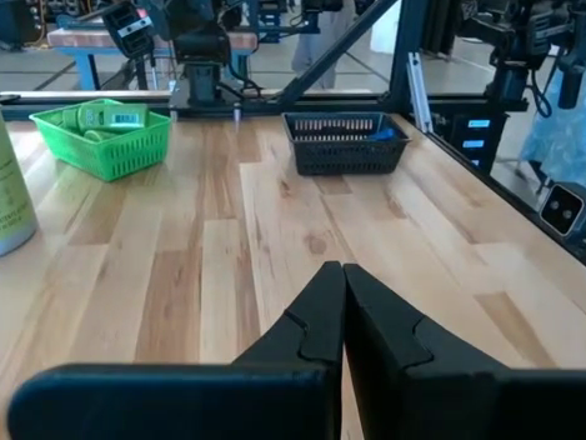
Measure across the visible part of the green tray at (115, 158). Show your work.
Physical size ≈ 15.3 cm
Edge pixels: (44, 138), (166, 150)
Size in the image = √((166 - 44)² + (150 - 138)²) = 123 px
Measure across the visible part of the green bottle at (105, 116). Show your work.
Physical size ≈ 10.0 cm
Edge pixels: (64, 118), (146, 116)
Size in the image = √((146 - 64)² + (118 - 116)²) = 82 px
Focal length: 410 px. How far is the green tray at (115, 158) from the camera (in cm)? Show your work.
Depth = focal length × physical size / size in the image = 410 × 15.3 / 123 = 51.0 cm
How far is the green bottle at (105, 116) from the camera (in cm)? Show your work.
Depth = focal length × physical size / size in the image = 410 × 10.0 / 82 = 50.0 cm
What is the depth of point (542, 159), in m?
2.58
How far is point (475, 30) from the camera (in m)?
0.93
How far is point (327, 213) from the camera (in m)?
0.45
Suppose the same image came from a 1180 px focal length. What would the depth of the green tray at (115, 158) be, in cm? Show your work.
Depth = focal length × physical size / size in the image = 1180 × 15.3 / 123 = 146.8 cm
